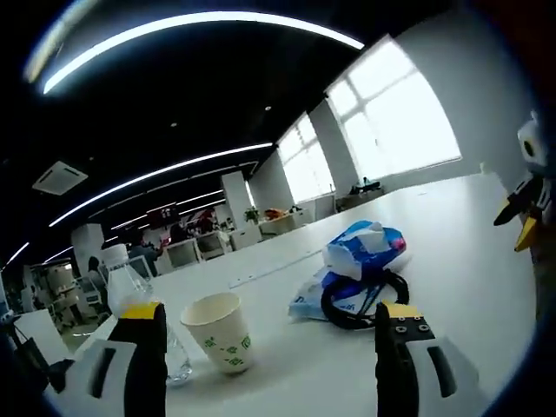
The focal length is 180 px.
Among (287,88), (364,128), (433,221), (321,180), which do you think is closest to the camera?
(433,221)

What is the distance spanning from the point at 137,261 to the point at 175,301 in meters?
2.223

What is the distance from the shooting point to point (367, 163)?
104.60 inches

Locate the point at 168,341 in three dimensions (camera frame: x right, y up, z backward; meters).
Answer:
(-0.118, -0.134, -0.141)

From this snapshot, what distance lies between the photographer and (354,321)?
0.171m

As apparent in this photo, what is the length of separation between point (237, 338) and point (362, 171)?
125.83 inches

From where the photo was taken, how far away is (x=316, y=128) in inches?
138.93

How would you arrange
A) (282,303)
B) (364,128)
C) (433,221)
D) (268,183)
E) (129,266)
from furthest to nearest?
(268,183) > (364,128) > (433,221) > (282,303) > (129,266)

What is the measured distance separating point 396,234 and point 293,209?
3.873 metres

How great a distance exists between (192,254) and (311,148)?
3.330m

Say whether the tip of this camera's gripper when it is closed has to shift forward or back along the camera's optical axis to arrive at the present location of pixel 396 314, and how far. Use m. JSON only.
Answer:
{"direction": "back", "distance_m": 0.051}

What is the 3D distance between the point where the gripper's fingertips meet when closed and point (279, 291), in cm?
26.1

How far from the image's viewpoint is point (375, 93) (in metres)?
1.901

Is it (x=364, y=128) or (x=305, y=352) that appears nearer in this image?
(x=305, y=352)

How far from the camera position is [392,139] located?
2.015 meters

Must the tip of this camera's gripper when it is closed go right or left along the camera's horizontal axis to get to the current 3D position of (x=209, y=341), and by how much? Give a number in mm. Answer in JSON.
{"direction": "left", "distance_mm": 62}

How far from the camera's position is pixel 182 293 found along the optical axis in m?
0.504

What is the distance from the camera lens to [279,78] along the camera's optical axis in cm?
256.6

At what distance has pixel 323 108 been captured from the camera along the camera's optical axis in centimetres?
311.3

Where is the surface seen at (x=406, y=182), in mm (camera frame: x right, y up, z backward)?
(1735, 487, -1954)

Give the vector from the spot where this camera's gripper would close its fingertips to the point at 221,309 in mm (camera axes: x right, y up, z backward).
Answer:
(-62, -56, -66)

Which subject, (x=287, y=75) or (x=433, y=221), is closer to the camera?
(x=433, y=221)

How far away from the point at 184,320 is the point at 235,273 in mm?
453

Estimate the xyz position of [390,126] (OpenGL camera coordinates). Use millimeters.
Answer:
(1609, 1304, -1953)

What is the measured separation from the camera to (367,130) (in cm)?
239.9

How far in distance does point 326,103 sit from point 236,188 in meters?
3.602

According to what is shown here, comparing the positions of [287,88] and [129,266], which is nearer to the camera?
[129,266]
